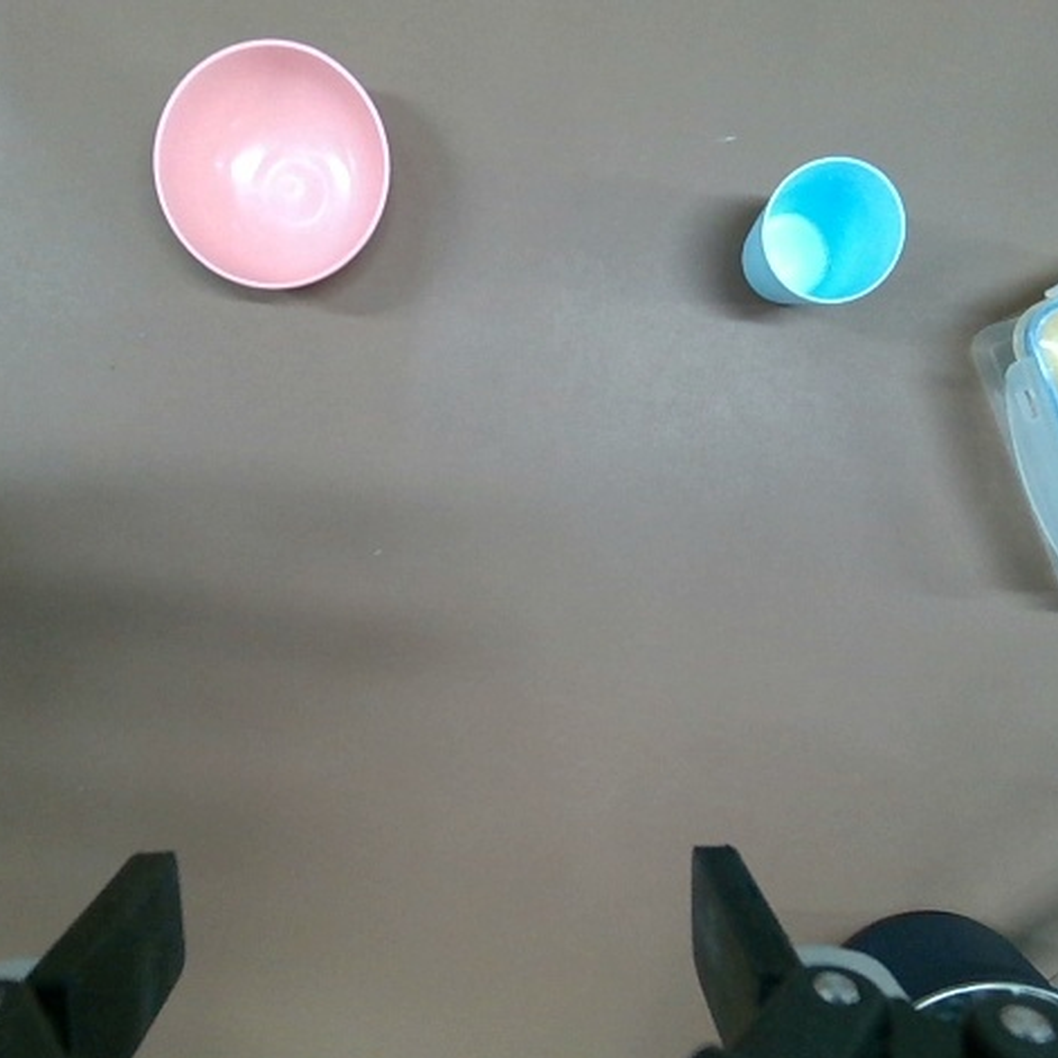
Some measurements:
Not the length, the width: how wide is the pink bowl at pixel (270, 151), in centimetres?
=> Approx. 13.4 centimetres.
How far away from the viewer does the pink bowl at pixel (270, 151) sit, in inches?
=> Approx. 20.9 inches.
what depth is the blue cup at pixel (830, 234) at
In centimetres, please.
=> Approx. 53.4 centimetres.
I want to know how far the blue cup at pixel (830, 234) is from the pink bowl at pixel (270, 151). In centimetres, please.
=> Approx. 34.8 centimetres.
